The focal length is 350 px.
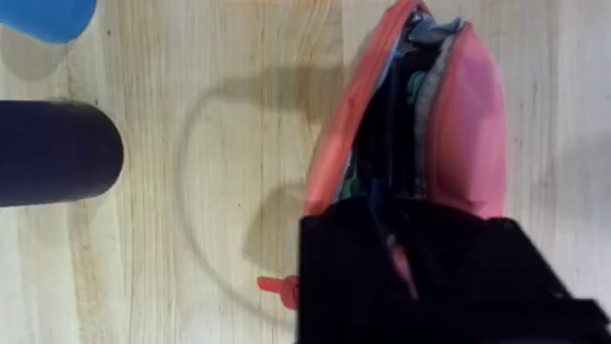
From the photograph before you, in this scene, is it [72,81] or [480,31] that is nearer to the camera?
[480,31]

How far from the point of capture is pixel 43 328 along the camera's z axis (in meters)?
0.30

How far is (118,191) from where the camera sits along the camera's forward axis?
27.7cm

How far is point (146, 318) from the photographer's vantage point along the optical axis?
0.28m

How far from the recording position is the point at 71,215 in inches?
11.22

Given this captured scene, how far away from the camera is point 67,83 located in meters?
0.28

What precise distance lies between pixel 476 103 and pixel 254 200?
160mm

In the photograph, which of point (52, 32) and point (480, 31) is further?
point (52, 32)

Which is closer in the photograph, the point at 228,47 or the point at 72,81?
the point at 228,47

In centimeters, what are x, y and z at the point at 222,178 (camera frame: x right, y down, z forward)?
(-6.0, 0.2, 26.3)

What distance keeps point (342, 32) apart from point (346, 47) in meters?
0.01

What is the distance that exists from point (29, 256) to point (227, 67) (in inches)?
9.22

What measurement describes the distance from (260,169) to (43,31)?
187mm

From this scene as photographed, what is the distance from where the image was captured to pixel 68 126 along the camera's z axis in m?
0.23

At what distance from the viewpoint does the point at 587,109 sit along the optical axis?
223mm

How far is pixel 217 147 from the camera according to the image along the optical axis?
26.1cm

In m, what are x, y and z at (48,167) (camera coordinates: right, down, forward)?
(-0.160, -0.005, 0.218)

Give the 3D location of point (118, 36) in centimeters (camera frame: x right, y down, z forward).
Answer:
(-14.0, -10.6, 26.5)

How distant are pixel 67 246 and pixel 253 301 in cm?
16.3

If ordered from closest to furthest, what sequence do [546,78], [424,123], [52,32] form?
[424,123] → [546,78] → [52,32]

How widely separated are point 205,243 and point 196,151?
2.80 inches

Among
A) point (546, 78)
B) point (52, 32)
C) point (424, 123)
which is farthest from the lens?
point (52, 32)

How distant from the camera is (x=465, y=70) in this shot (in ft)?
0.59
